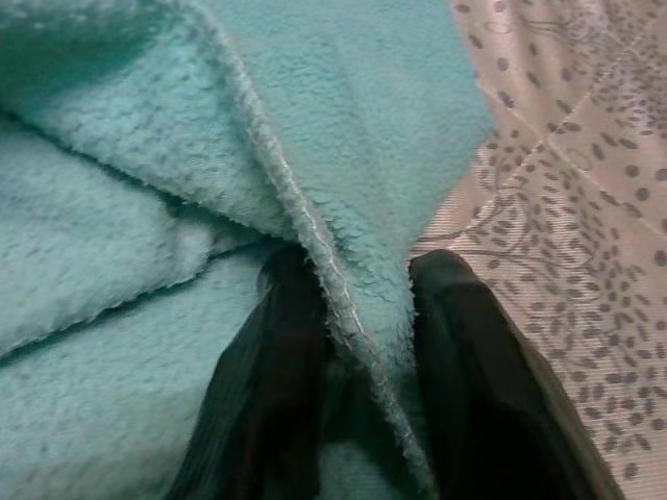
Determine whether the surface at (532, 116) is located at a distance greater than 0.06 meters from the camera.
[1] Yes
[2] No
1
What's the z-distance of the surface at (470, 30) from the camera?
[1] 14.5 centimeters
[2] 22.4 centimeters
1
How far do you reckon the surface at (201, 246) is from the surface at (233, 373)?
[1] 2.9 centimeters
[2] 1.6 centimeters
1
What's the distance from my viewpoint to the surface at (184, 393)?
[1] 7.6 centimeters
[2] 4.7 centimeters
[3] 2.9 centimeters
1
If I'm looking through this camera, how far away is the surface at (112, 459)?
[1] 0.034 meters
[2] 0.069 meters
2
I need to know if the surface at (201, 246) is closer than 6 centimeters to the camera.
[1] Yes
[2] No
2
